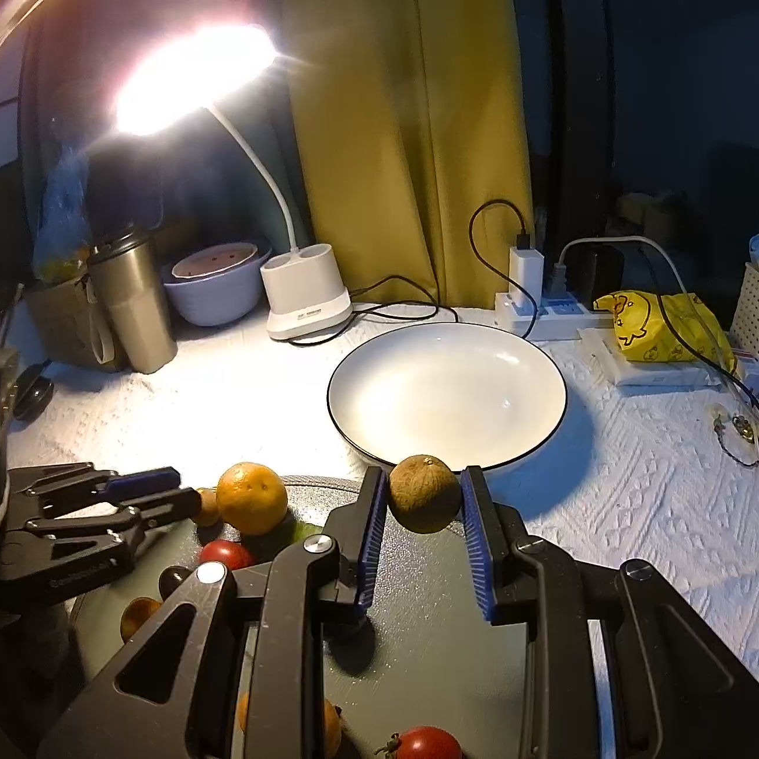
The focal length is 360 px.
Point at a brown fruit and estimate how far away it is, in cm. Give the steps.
Location: (425, 492)
Edge pixels: (387, 494), (460, 494)
Apparent size = 460 - 387 = 73 px
Actual size ≈ 2.3 cm
Depth = focal length · actual size / apparent size = 360 · 2.3 / 73 = 11.3 cm
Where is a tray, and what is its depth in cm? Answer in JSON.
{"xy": [428, 654], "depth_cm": 13.7}
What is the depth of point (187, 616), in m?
0.050
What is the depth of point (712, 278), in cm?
41.1
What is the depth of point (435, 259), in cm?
41.4
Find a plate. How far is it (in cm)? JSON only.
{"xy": [369, 357], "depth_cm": 31.1}
